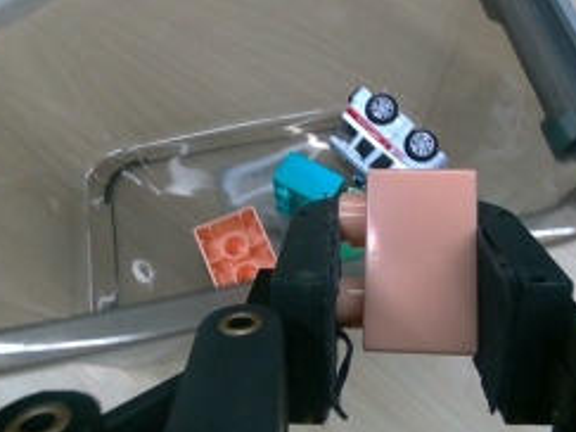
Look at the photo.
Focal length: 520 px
The pink block at (420, 314): how wide?
=> about 20 mm
distance from the white toy car at (378, 141) to the orange block at (231, 238)?
=> about 89 mm
depth from camera for the orange block at (231, 238)
=> about 254 mm
What's the span of the pink block at (420, 314) along its longest direction?
=> about 34 mm
